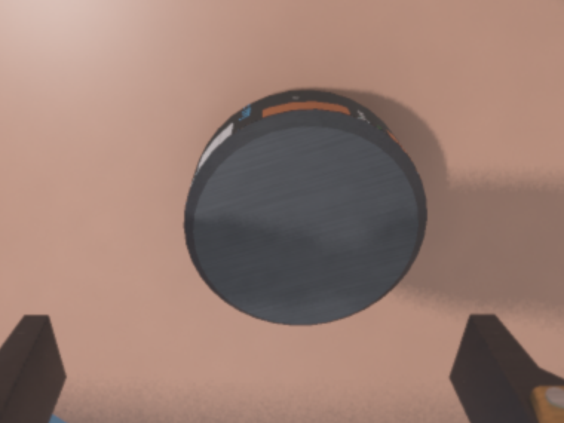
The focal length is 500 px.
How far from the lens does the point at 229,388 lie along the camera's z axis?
0.251m

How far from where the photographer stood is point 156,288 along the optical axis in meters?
0.223

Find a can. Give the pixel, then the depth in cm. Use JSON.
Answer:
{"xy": [305, 210], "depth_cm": 17.0}

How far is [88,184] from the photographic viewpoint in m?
0.200

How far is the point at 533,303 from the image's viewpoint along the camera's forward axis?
23.3 centimetres

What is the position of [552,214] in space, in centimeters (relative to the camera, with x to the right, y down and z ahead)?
(10.7, 0.3, 21.3)

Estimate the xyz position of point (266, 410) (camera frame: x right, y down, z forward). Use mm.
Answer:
(-9, 109, 259)

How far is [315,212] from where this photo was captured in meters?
0.170

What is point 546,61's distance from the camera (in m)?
0.188

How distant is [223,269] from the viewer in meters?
0.179

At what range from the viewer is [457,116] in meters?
0.195
